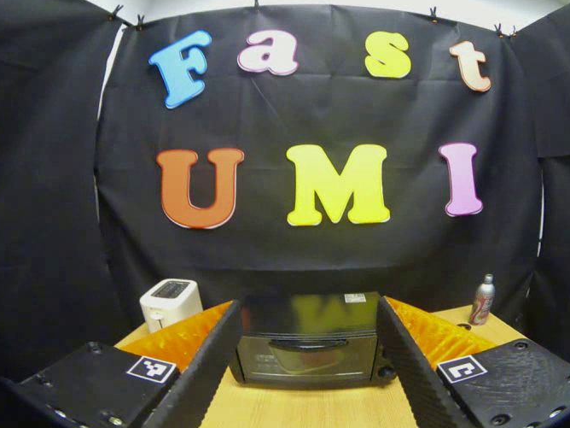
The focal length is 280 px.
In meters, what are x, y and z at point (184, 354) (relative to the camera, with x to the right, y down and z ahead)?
(-0.042, 0.065, 0.092)

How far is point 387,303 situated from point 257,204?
0.814m

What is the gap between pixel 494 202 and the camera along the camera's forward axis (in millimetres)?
860

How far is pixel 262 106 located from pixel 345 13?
654mm

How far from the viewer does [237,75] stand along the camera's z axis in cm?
91.3

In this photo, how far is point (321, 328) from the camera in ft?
1.595

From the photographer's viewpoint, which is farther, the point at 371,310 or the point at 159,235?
the point at 159,235

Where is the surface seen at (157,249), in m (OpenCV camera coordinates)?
(-0.477, 0.156, 0.932)

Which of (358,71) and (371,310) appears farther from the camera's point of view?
(358,71)

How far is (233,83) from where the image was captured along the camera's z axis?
91.3cm

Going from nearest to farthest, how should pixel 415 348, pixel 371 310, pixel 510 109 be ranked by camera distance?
pixel 415 348, pixel 371 310, pixel 510 109

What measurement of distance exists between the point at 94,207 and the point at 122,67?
2.259ft

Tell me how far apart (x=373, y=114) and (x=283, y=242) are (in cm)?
62.3

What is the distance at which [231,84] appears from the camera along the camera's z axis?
2.998ft

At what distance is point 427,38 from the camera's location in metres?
0.863

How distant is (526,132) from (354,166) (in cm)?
85.3

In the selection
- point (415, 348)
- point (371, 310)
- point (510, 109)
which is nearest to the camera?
point (415, 348)

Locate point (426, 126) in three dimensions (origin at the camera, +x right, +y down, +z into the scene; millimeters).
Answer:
(523, -367, 866)

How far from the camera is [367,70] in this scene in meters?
0.896

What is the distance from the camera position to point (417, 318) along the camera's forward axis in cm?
11.6

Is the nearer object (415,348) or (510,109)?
(415,348)

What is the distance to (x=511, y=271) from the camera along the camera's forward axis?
847mm

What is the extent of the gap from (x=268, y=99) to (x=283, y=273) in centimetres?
71.0
